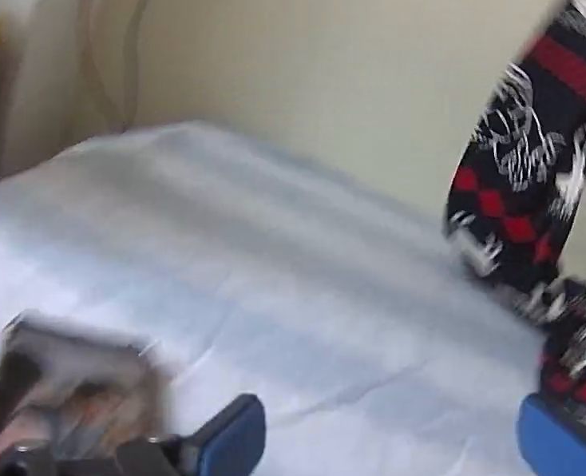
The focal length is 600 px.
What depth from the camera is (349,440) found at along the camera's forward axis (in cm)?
31.4

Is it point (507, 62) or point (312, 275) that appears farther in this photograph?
point (507, 62)

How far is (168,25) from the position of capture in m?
0.682

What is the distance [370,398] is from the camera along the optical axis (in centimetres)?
35.4

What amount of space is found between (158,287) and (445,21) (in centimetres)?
45.0

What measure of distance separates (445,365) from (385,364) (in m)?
0.055

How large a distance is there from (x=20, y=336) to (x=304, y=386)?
164mm

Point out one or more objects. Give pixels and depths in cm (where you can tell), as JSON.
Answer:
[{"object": "pale blue sheet", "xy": [144, 262], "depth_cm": 39.3}, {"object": "dark knitted garment", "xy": [543, 135]}, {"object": "blurred dark packet", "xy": [74, 398], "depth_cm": 26.3}]

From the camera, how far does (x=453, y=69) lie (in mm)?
643

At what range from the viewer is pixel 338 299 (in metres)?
0.444

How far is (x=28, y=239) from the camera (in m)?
0.364

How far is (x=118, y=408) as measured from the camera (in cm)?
27.0

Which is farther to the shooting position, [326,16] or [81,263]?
[326,16]

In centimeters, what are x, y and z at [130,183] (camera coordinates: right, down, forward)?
(-13.7, -4.6, 48.5)

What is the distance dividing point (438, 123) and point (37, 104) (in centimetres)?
47.1

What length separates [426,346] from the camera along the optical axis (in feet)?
1.418

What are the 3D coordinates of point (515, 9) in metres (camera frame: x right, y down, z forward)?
(0.241, -0.263, 0.604)
